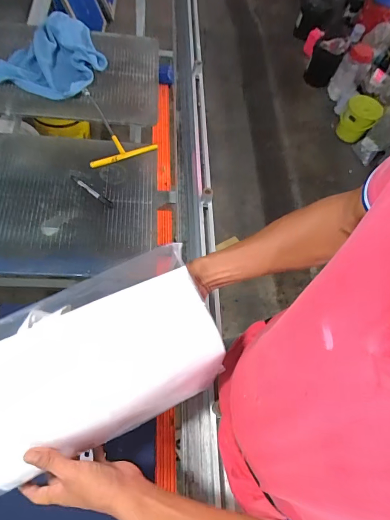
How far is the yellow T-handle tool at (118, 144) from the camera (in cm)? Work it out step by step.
Edges: (90, 92), (90, 167)
Real span across the line of sight ≈ 20.6 cm
Apparent span = 167 - 92 = 75 px
Focal length ≈ 330 px
Distance from the camera = focal length × real span / apparent span = 330 × 20.6 / 75 = 90.6 cm
